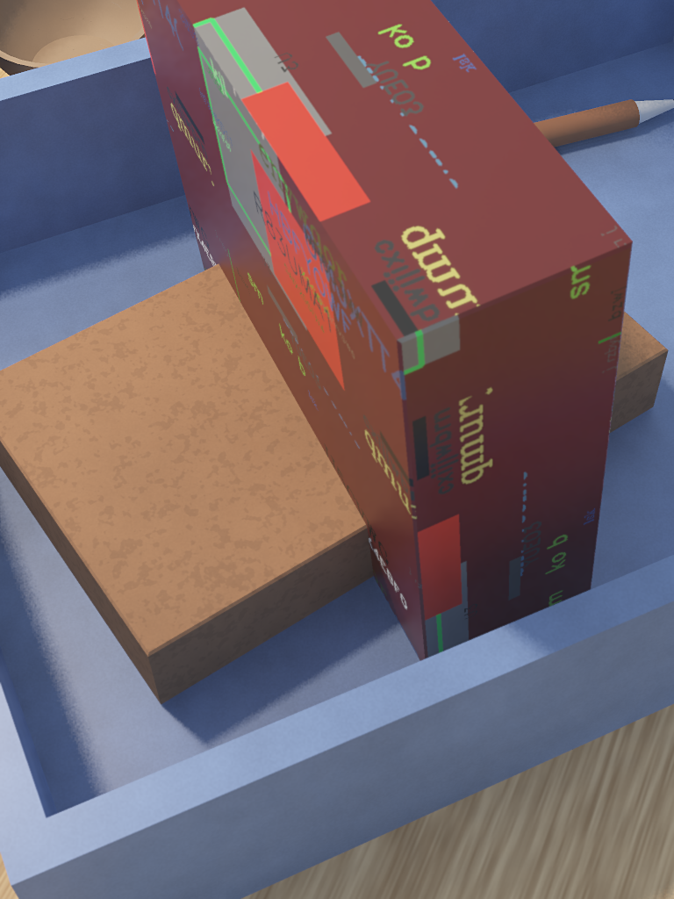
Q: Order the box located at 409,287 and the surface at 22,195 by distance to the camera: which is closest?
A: box located at 409,287
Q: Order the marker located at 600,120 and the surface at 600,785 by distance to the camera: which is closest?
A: surface at 600,785
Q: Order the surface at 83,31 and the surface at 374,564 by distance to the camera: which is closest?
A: surface at 374,564
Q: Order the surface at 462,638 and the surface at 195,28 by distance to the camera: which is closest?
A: surface at 195,28
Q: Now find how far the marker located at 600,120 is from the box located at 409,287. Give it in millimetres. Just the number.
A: 309
